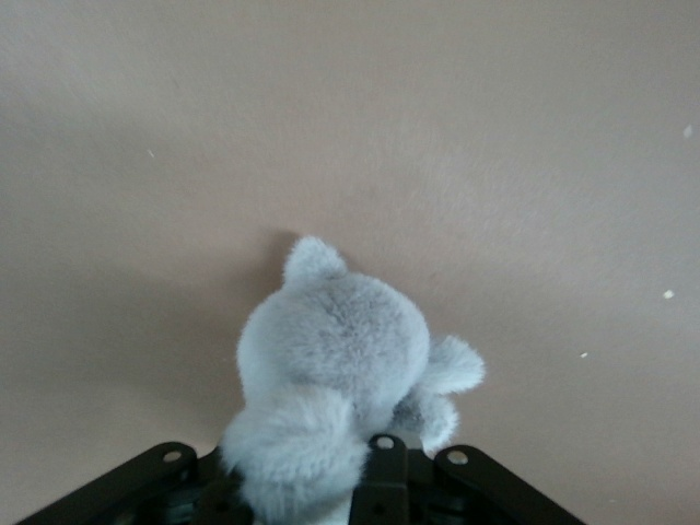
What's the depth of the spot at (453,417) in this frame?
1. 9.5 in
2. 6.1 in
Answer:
2
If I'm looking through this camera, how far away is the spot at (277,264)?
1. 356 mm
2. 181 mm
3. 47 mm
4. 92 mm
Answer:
2
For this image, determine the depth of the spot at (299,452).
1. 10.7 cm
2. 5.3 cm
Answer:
1
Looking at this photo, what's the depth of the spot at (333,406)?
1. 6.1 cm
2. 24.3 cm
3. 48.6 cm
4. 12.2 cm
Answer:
4
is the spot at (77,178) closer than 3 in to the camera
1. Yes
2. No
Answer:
2
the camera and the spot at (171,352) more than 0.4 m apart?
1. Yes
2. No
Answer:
2
